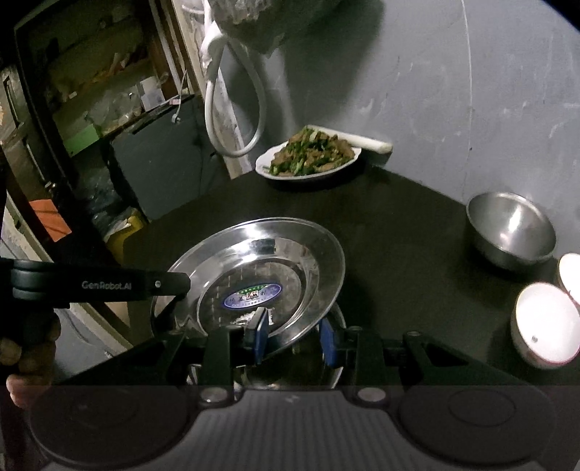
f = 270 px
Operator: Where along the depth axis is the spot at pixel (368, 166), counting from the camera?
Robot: That's 48.0 centimeters.
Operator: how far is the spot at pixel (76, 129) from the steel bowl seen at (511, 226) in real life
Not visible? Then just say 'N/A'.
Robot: I'd say 217.4 centimeters.
